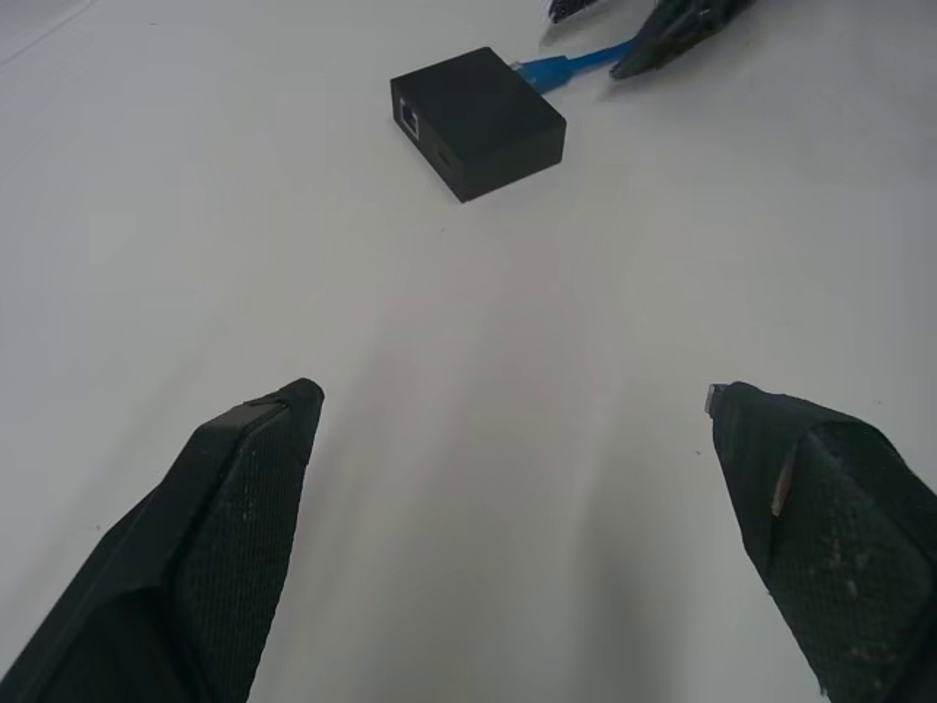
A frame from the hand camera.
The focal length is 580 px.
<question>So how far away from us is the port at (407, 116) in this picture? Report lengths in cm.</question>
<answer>About 21.6 cm.</answer>
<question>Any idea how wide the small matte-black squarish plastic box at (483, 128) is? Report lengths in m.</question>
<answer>About 0.049 m.</answer>
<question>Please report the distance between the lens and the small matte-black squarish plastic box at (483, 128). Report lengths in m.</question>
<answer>About 0.203 m.</answer>
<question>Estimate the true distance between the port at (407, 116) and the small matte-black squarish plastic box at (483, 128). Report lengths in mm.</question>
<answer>About 32 mm.</answer>
